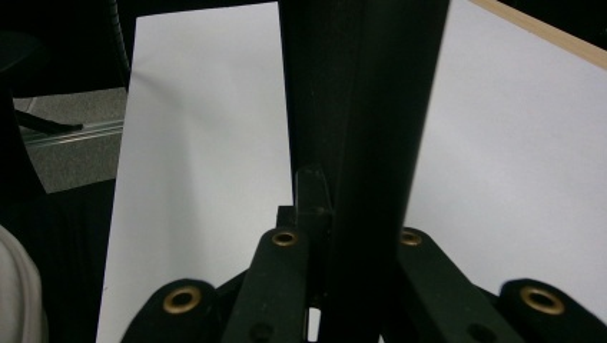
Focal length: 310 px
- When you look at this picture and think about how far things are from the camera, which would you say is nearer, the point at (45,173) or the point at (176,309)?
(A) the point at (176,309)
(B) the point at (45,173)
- A
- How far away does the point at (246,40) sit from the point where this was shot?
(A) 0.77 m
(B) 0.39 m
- B
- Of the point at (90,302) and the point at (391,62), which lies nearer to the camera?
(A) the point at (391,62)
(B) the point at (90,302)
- A
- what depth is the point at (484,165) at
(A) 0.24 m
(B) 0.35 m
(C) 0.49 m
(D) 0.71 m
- A
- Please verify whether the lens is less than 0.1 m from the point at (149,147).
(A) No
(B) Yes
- A
